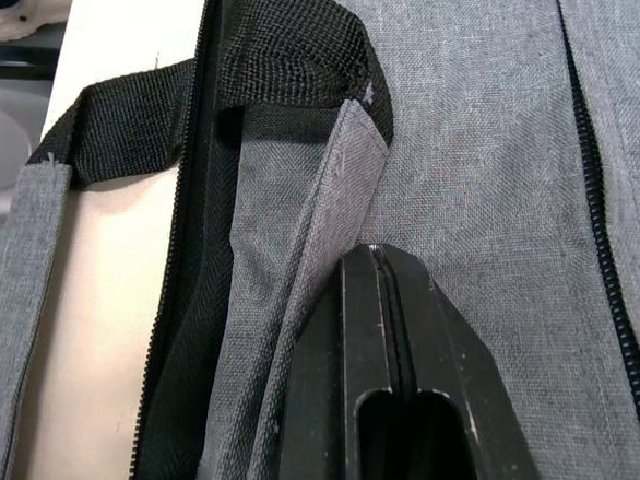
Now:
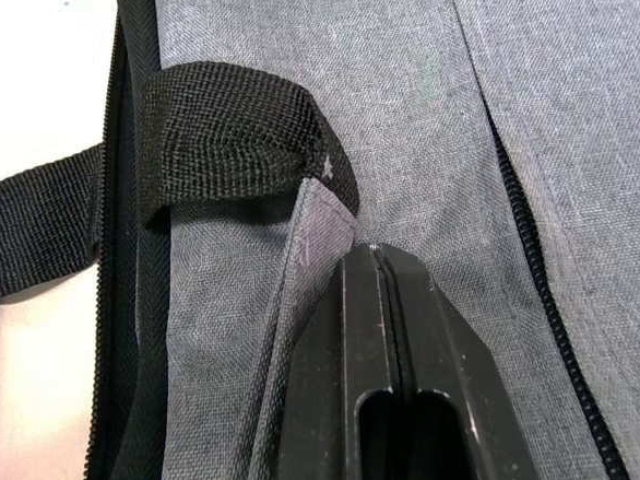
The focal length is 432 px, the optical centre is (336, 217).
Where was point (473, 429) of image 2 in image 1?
on the gripper
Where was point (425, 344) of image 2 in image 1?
on the gripper
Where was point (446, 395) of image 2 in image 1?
on the gripper
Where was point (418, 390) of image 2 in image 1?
on the gripper
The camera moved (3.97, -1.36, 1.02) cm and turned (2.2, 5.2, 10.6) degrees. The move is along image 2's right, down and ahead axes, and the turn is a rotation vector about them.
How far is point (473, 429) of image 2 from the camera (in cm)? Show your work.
Same point in image 1: it moves with the camera, so can't triangulate
Estimated depth ≈ 5.4 cm
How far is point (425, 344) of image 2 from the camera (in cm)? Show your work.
Same point in image 1: it moves with the camera, so can't triangulate
Estimated depth ≈ 6.4 cm
